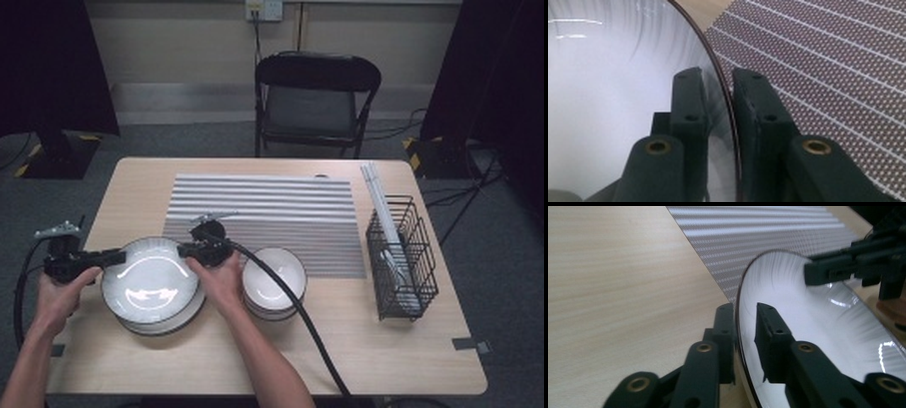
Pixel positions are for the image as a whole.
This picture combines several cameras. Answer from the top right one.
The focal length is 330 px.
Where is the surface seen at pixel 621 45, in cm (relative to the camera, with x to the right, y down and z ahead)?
(-5.2, -2.8, 15.6)

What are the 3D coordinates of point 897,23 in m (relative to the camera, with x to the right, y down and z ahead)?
(0.079, -0.037, 0.159)

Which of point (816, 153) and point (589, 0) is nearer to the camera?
point (816, 153)

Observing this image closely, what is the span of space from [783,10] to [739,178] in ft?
0.396

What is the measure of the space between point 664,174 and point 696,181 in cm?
1.9

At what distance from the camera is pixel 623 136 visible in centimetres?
15.9

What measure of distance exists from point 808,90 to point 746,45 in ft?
0.138

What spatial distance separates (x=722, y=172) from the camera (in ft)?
0.305

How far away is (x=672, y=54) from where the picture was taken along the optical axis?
136 millimetres

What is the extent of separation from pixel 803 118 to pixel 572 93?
0.117m

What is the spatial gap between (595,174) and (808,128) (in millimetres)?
101

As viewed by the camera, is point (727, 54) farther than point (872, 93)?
Yes

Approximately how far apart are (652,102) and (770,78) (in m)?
0.060

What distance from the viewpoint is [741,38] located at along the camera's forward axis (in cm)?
18.0

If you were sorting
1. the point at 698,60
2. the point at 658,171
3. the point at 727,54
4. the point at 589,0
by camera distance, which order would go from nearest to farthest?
the point at 658,171
the point at 698,60
the point at 589,0
the point at 727,54

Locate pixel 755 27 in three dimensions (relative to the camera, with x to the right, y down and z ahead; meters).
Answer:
(0.015, -0.041, 0.180)

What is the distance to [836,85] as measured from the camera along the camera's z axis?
0.153 metres

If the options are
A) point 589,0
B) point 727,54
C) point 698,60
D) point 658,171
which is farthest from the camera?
point 727,54

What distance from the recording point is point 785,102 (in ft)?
0.509

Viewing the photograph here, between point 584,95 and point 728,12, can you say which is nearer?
point 584,95

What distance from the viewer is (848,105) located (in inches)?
5.79

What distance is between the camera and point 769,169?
0.080 meters

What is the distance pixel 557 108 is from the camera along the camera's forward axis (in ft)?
0.539
